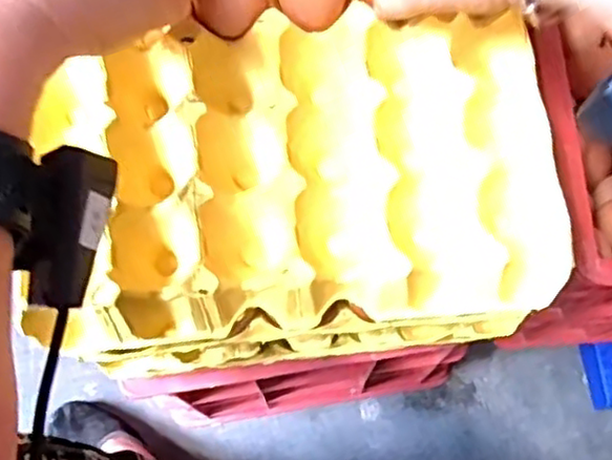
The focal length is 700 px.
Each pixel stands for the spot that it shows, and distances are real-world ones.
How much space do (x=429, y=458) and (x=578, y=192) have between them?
404 mm

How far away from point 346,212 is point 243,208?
0.060 metres

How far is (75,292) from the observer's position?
0.300 meters

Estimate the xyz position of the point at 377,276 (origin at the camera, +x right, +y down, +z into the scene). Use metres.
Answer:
(0.039, 0.026, 0.378)

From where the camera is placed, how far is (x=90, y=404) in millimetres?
774

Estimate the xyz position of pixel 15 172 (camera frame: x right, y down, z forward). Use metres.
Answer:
(-0.107, -0.020, 0.265)

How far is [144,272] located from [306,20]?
177 millimetres

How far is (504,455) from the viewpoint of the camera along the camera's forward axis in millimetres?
769

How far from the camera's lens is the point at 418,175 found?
1.399ft

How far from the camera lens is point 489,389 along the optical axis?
0.789 meters

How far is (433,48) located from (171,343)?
0.765 feet

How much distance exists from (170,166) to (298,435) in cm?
45.0

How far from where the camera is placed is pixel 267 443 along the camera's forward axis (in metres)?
0.775

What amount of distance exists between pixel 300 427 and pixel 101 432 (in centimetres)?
21.7

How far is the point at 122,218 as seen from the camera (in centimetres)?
38.9

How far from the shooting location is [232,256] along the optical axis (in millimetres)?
401

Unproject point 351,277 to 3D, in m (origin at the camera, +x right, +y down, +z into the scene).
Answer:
(0.025, 0.027, 0.387)

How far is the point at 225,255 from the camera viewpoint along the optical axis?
0.397m
